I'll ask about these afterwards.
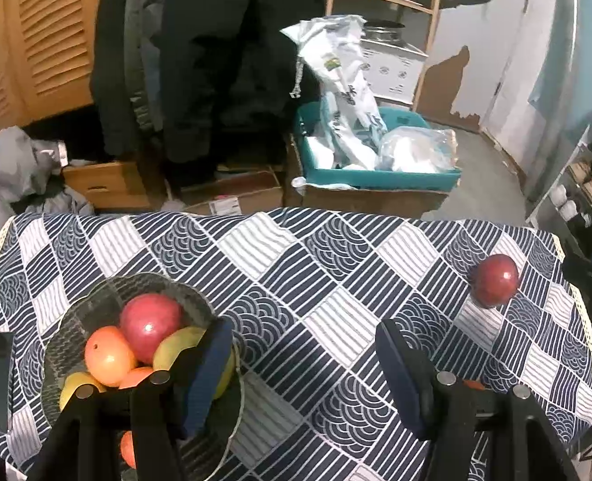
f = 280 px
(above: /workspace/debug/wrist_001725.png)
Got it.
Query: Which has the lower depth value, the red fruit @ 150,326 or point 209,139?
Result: the red fruit @ 150,326
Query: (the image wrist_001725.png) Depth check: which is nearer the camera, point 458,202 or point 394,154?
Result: point 394,154
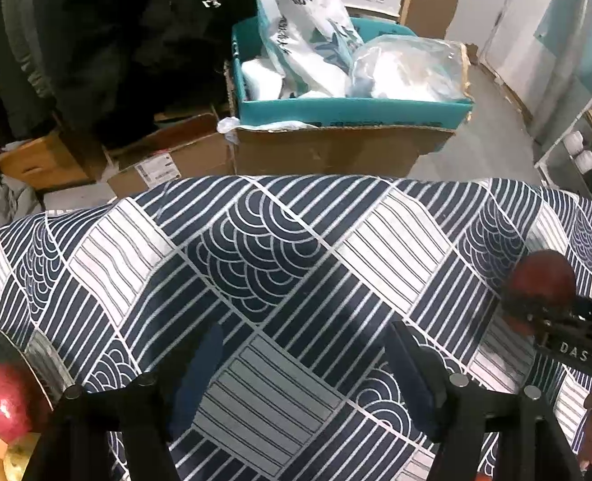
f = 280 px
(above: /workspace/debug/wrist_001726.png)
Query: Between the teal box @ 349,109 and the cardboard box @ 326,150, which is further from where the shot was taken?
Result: the cardboard box
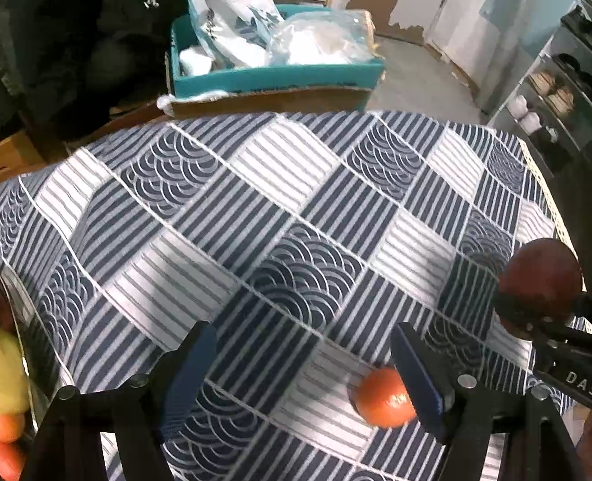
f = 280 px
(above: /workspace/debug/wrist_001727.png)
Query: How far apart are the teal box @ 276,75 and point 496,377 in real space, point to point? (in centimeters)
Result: 47.0 cm
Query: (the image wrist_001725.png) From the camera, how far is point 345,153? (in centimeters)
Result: 55.9 cm
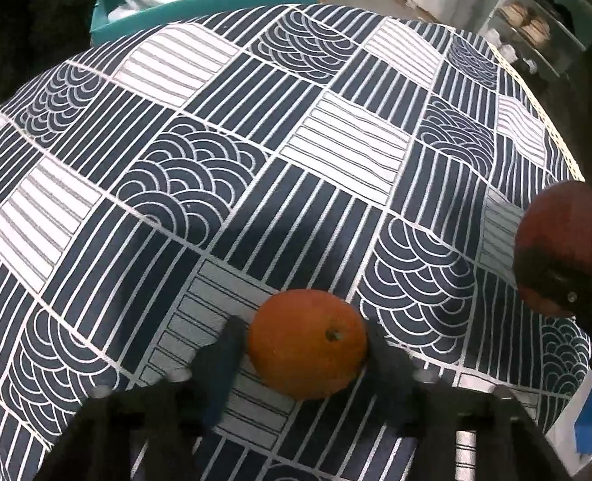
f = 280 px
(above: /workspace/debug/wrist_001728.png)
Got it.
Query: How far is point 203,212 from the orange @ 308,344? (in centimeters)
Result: 9.2 cm
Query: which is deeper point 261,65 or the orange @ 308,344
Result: point 261,65
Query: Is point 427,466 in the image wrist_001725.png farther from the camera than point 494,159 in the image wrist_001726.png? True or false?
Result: false
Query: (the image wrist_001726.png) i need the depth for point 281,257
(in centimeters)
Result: 18.6 cm
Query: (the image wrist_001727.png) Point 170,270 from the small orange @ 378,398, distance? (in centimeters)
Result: 17.0 cm
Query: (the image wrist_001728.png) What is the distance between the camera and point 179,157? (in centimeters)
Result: 15.0 cm
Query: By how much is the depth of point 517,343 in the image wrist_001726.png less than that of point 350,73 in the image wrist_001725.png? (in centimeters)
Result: 35.2 cm
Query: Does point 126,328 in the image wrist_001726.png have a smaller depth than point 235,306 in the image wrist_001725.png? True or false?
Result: true
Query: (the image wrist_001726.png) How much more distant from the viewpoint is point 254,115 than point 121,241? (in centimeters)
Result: 13.1 cm
